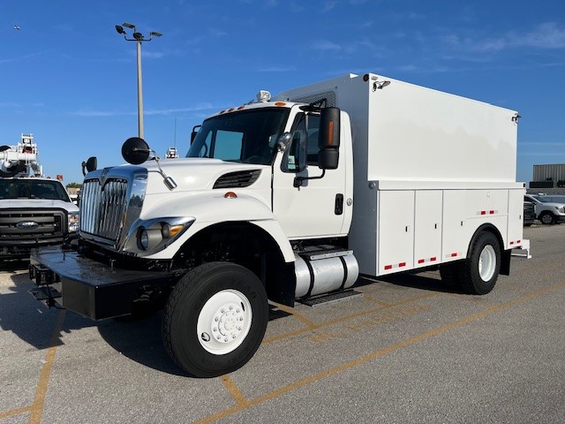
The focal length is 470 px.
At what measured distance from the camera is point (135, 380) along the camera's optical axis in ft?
13.3

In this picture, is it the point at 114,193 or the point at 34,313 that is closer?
the point at 114,193

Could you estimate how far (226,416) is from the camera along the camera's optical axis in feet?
11.3

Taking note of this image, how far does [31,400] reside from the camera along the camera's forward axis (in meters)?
3.69

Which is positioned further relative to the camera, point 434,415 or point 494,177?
point 494,177

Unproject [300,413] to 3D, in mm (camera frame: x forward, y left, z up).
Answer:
(3477, -134, -1499)

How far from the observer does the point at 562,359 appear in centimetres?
457

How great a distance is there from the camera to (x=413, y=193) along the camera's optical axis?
615 cm

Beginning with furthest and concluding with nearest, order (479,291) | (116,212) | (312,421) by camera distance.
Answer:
(479,291)
(116,212)
(312,421)

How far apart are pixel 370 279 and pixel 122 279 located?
218 inches

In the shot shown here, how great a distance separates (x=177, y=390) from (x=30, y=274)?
2.29m

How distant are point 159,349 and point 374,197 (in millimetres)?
3001

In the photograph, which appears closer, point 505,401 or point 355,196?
point 505,401

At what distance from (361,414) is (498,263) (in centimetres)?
522

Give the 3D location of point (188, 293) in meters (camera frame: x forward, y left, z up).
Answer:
(3.87, 0.78, -0.68)

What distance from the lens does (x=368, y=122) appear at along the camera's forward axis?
5645 mm

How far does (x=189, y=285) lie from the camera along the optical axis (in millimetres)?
3896

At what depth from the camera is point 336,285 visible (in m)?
5.47

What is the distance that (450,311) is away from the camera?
20.9ft

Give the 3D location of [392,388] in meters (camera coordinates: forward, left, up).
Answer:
(3.92, -0.92, -1.47)

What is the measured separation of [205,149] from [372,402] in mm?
3426

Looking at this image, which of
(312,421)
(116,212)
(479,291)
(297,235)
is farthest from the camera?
(479,291)

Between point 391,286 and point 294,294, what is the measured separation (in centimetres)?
352
